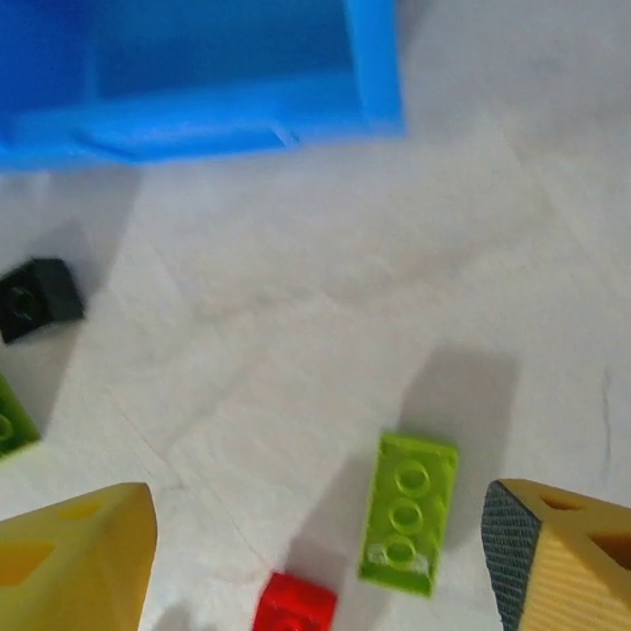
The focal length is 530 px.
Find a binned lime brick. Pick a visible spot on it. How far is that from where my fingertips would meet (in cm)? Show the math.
Where the fingertips would meet: at (319, 510), depth ~ 9.3 cm
Binned lime brick: at (416, 467), depth ~ 20.8 cm
Forward = object depth - fingertip depth = 20.8 - 9.3 = 11.5 cm
Right of the fingertips ~ 4.1 cm
Down from the fingertips ~ 2.7 cm
Straight-line distance = sqrt(forward**2 + right**2 + down**2) = sqrt(11.5**2 + 4.1**2 + 2.7**2) = 12.5 cm
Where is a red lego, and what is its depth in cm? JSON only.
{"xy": [292, 604], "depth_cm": 21.6}
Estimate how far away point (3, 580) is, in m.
0.07
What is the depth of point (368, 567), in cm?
21.6
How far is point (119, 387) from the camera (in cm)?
24.9
